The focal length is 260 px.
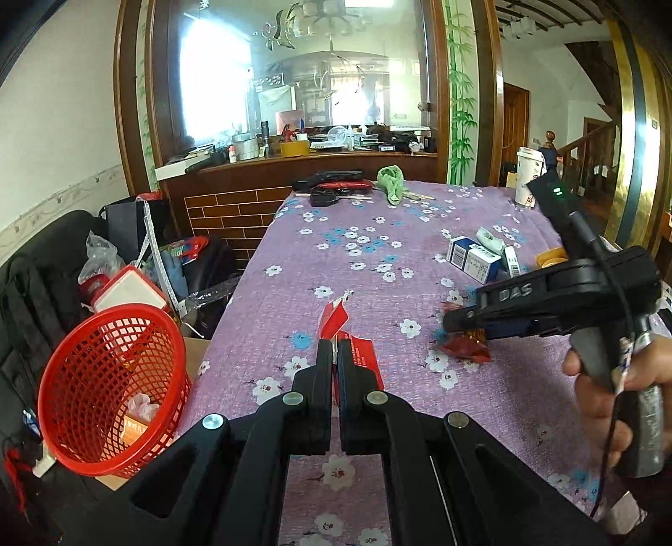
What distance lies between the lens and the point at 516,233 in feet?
1.492

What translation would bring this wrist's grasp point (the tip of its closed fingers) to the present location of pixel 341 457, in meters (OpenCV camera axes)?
(0.005, 0.091, 0.021)

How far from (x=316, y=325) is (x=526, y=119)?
5.560 meters

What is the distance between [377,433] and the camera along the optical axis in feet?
0.219

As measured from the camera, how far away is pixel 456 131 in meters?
0.912

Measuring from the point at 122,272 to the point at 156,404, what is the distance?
2.169 feet

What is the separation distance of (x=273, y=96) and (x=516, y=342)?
118.5cm

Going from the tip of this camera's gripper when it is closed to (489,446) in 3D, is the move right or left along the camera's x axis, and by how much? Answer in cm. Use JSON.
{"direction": "right", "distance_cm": 4.3}

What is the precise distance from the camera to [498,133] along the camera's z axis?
0.769 metres

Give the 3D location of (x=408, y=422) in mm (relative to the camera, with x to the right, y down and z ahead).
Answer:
(22, 42, 65)

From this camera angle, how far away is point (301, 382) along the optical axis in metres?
0.089

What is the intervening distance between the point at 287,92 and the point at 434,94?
0.605 m

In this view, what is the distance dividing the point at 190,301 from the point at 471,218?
83.4 cm

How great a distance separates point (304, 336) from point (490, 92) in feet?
3.829

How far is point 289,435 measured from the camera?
2.62 inches

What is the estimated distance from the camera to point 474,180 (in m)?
1.031

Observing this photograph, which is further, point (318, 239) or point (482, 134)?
point (482, 134)

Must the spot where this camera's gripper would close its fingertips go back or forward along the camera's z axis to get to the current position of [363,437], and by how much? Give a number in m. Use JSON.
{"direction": "back", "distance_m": 0.065}

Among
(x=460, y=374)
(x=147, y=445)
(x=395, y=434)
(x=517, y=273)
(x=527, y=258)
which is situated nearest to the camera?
(x=395, y=434)

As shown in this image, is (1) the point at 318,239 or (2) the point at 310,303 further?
(1) the point at 318,239

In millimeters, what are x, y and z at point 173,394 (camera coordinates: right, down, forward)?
(-125, 89, 158)

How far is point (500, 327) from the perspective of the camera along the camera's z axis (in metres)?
0.202

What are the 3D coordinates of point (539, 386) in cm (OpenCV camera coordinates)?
(19.6, 10.2, 17.3)

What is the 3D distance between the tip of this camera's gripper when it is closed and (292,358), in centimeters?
11.3

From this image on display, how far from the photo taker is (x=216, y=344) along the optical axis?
0.245 metres

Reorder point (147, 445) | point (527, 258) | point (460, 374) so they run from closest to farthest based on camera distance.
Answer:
1. point (147, 445)
2. point (460, 374)
3. point (527, 258)

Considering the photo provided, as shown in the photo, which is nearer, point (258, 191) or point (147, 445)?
point (147, 445)
